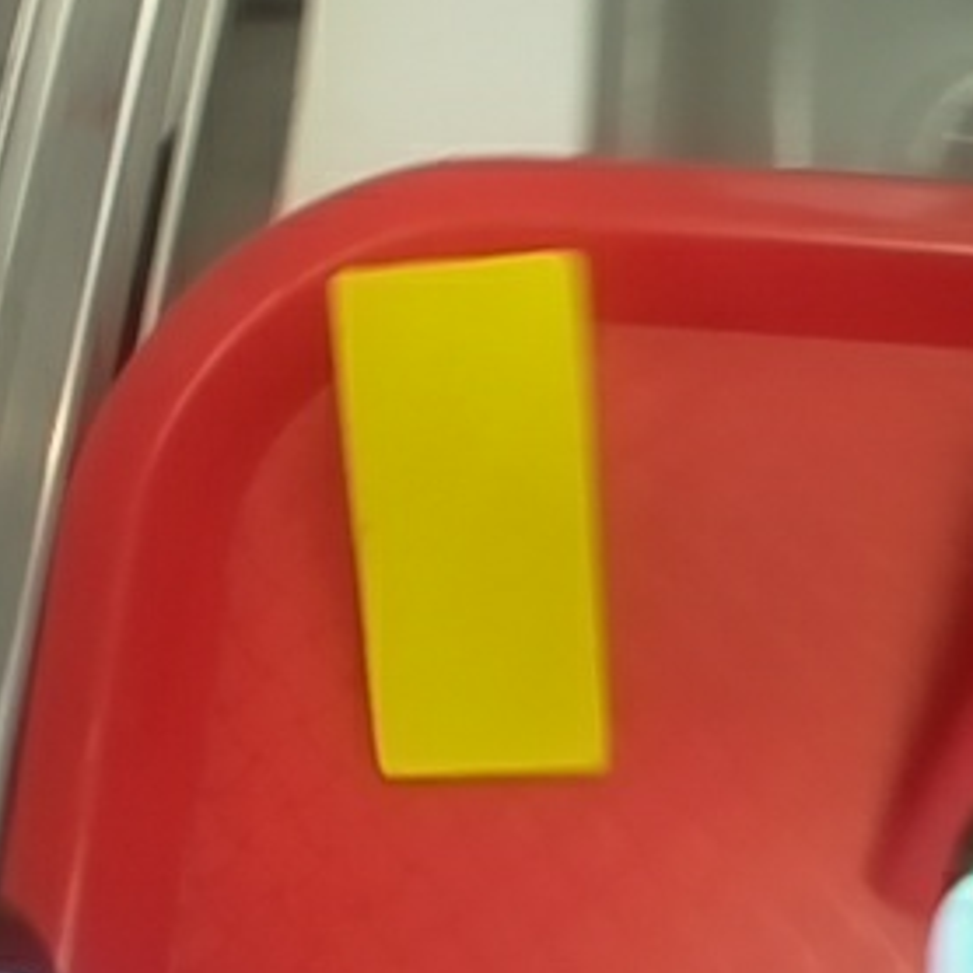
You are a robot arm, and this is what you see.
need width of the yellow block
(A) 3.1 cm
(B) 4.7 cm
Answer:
(A)
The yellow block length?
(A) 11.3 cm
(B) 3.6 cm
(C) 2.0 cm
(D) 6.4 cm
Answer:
(D)
